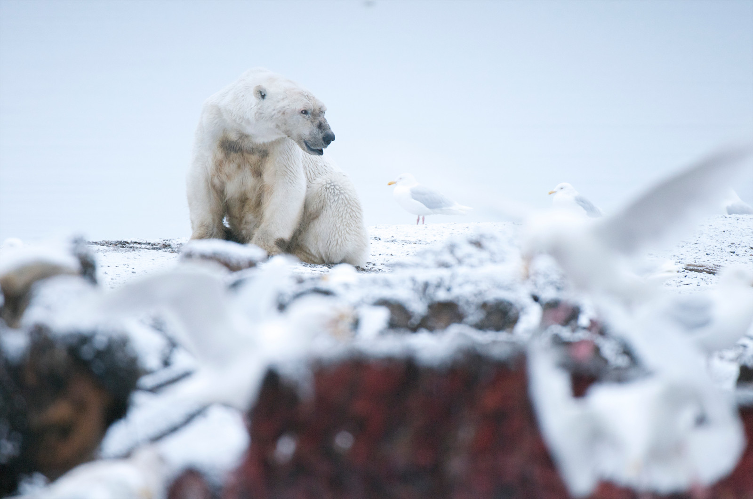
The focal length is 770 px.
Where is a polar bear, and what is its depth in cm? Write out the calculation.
Pixel: (273, 173)
Edges: (215, 93), (336, 262)
Apparent size = sqrt((336 - 215)^2 + (262 - 93)^2) = 208 px
True size ≈ 114.1 cm
Distance from the camera = focal length * true size / apparent size = 770 * 114.1 / 208 = 422.4 cm
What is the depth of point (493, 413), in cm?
191.1
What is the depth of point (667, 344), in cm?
189.6
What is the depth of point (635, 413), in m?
1.863
